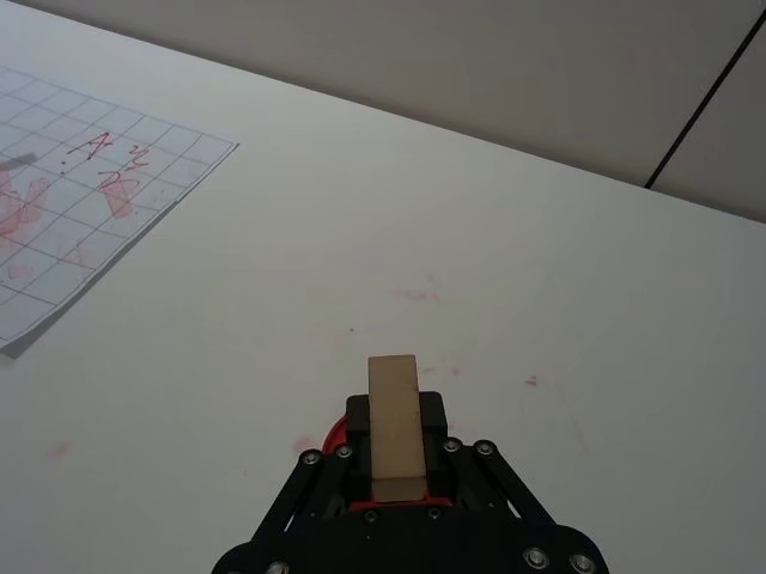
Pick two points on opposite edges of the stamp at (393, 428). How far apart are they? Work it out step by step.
Real span: about 1.6 cm
Opposite edges: (370, 429), (420, 427)
Apparent span = sqrt((420 - 370)^2 + (429 - 427)^2) = 50 px
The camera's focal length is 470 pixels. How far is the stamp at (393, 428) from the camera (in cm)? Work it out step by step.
Depth = focal length * real span / apparent span = 470 * 1.6 / 50 = 15.0 cm
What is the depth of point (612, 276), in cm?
31.9
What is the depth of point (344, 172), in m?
0.34
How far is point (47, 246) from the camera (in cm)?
27.7
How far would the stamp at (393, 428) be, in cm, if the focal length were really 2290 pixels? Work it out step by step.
Depth = focal length * real span / apparent span = 2290 * 1.6 / 50 = 73.3 cm
